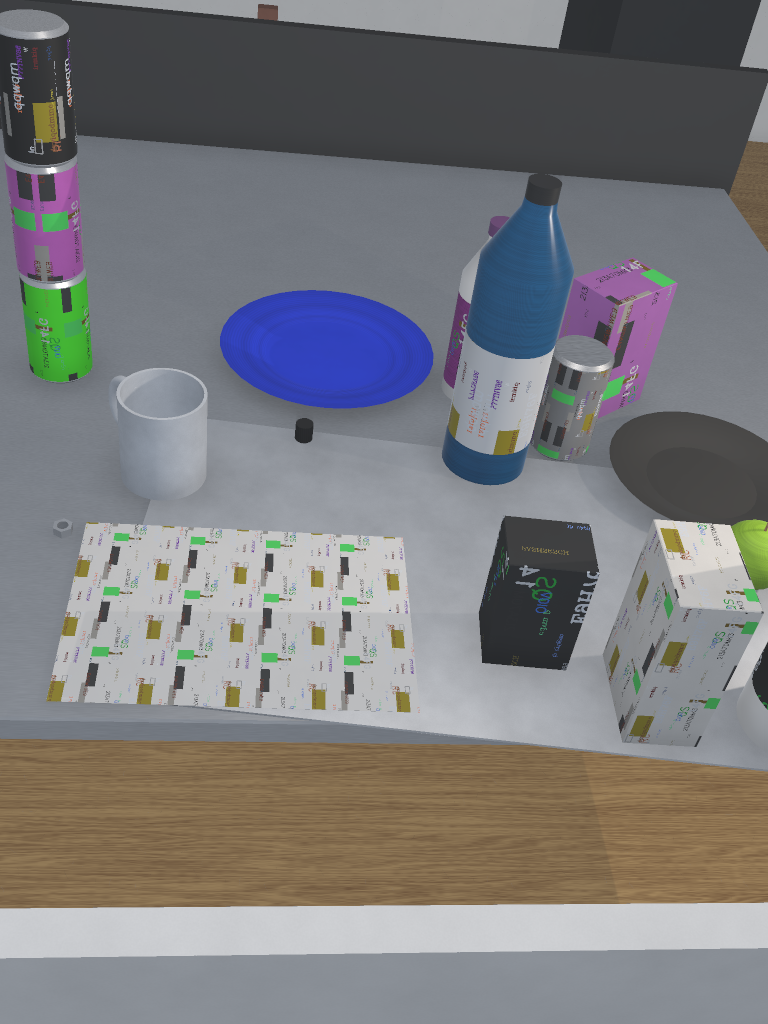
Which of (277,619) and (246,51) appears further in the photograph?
(246,51)

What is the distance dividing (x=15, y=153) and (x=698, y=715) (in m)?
0.779

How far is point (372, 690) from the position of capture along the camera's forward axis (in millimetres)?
898

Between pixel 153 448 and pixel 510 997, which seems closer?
pixel 510 997

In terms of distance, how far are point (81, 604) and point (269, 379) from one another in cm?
37.5

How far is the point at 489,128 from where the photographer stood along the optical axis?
5.510 ft

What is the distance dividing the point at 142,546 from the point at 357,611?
0.208 metres

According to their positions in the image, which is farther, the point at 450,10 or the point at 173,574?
the point at 450,10

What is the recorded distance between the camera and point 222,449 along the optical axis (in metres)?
1.113

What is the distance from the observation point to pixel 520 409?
1.061 meters

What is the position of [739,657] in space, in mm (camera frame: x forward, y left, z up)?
(820, -268, -110)

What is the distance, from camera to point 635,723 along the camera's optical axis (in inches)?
34.27

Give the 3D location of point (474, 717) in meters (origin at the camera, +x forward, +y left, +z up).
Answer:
(0.890, -0.074, -0.168)

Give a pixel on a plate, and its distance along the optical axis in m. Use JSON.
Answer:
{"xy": [326, 349], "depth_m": 1.272}

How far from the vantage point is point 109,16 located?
1532mm

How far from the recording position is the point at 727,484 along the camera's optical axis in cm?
116.2

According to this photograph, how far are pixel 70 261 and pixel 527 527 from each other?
1.760 feet

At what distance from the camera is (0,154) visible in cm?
156.2

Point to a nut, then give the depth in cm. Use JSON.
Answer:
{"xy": [60, 525], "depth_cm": 99.9}
